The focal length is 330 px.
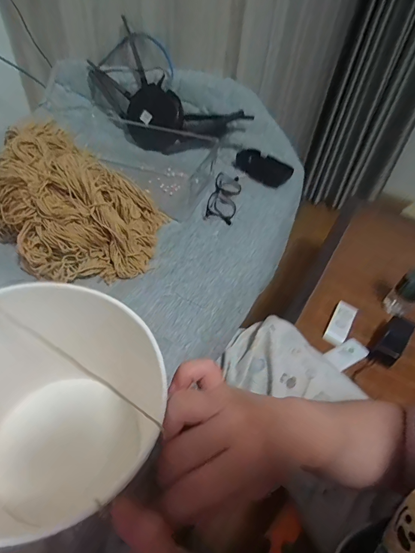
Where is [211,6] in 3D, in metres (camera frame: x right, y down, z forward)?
(0.002, -0.470, 0.649)

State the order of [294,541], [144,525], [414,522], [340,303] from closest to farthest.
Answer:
[144,525]
[414,522]
[294,541]
[340,303]

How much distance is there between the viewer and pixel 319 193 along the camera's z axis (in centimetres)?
191.3

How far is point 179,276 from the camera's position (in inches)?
17.90

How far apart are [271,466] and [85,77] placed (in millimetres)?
856

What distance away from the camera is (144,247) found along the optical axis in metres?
0.47

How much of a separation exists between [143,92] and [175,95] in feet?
0.23

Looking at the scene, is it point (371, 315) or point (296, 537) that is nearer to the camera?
point (296, 537)

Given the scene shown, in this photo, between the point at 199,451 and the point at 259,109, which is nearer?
the point at 199,451

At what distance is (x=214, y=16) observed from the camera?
657 millimetres

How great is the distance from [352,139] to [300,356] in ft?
5.61

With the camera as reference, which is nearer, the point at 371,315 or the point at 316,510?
the point at 316,510

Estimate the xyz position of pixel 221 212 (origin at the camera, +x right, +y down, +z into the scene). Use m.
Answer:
(0.020, -0.101, 0.562)

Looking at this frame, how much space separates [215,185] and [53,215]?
0.976 ft

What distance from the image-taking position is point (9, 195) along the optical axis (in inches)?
16.78

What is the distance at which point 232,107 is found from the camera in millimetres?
695

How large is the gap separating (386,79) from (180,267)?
1810 mm

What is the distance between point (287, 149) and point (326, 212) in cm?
135.1

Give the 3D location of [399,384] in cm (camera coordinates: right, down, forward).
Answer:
(43.5, 25.2, 77.4)

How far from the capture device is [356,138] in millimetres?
1911

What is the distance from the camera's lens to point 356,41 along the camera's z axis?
1.72 metres

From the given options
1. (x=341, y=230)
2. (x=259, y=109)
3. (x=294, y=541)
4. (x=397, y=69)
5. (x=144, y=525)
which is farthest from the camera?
(x=397, y=69)

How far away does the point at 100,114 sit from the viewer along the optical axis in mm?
744
